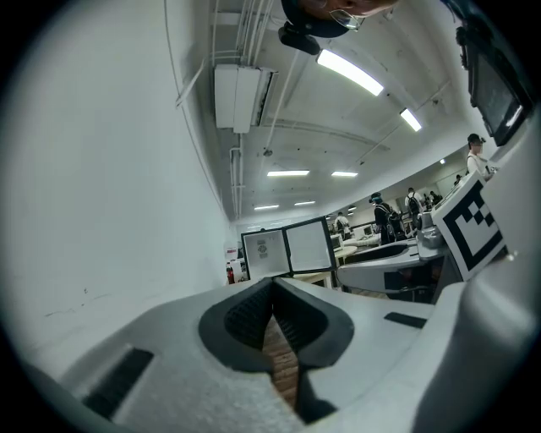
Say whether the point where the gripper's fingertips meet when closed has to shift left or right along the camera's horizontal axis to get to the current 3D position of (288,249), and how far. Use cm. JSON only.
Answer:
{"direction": "right", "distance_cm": 15.3}

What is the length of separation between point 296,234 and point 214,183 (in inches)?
82.94

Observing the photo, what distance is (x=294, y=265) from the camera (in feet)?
3.723

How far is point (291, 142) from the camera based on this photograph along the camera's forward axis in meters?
3.098

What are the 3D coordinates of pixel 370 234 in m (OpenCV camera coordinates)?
(2.279, 0.431, 2.499)

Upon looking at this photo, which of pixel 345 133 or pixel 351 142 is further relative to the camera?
pixel 351 142

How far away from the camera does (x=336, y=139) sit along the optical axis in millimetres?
3035

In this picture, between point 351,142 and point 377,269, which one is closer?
point 377,269

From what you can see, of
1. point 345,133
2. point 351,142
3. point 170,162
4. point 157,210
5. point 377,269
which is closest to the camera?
point 377,269

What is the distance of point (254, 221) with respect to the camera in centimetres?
553.1

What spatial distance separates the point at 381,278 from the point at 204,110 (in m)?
2.420

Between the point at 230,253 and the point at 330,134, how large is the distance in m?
3.839

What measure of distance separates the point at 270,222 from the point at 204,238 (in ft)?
14.313

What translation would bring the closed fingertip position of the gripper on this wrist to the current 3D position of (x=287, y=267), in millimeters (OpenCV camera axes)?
(150, 453, 1082)

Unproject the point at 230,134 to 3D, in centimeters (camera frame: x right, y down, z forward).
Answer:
(-88.0, -173.3, 239.0)

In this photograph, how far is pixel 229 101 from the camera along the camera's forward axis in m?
1.277

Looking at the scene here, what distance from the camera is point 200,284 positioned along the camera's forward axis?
891 mm

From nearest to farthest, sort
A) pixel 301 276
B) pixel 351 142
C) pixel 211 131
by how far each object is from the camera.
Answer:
pixel 301 276
pixel 211 131
pixel 351 142

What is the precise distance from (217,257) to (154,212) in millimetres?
1591

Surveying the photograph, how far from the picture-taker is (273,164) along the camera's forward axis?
392.7 cm

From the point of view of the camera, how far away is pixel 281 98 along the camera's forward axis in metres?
1.470

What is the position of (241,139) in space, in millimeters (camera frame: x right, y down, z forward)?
(-533, -1340, 2025)

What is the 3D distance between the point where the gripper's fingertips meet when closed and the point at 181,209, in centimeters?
93.4

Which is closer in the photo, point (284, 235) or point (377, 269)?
point (377, 269)

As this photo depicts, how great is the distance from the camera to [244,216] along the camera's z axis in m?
5.499

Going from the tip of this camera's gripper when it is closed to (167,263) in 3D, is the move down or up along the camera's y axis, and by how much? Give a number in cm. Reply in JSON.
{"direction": "down", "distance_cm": 18.3}

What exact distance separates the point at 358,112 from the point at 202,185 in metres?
3.461
